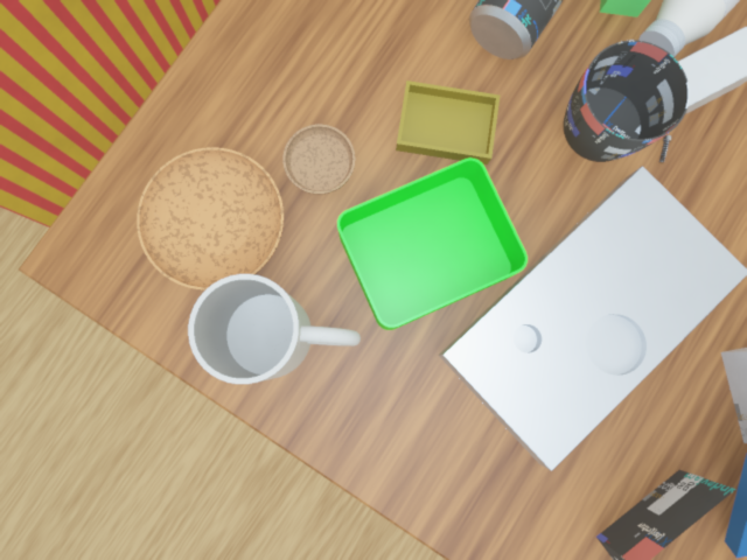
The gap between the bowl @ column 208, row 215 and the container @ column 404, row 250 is 0.04 m.
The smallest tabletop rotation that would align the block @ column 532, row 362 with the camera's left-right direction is 43°.
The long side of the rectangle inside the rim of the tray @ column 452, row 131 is 0.07 m.
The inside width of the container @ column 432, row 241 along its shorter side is 0.08 m.
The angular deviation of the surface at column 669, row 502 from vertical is 0°.
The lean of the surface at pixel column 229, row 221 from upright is 90°.
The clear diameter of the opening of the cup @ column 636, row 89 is 0.07 m.
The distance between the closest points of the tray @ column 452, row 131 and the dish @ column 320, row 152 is 0.03 m.
